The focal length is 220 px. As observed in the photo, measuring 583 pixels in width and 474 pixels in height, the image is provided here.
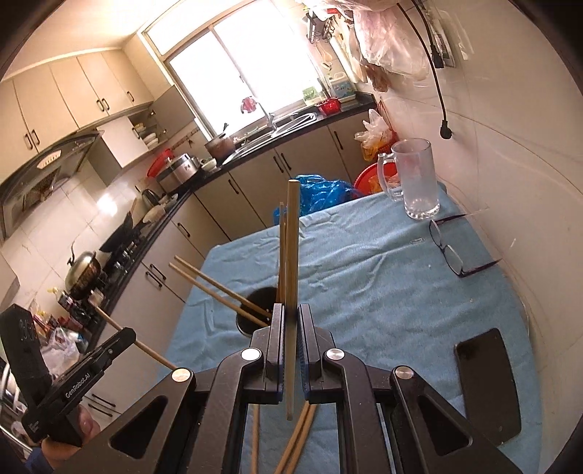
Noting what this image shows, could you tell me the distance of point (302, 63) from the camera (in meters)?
1.35

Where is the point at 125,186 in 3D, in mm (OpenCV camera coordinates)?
(-1386, -555, 1483)

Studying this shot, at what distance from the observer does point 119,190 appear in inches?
55.92

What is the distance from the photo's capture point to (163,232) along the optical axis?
122.6cm

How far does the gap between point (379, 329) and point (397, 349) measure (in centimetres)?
4.4

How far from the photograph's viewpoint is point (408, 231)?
39.0cm

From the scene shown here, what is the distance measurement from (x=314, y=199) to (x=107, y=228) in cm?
152.9

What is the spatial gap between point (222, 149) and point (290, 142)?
68.2cm

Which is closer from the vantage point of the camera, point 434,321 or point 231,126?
point 434,321

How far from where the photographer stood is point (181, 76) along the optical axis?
4.620 feet

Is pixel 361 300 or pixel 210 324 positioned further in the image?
pixel 210 324

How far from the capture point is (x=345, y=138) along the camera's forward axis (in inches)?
48.02

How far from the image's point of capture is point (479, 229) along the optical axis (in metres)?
0.31

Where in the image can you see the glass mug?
[415,179]

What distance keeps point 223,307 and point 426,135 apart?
84.8cm

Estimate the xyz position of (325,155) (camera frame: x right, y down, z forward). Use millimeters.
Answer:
(242, -613, 1312)

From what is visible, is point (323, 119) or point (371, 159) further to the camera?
point (323, 119)

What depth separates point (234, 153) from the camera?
1641 mm
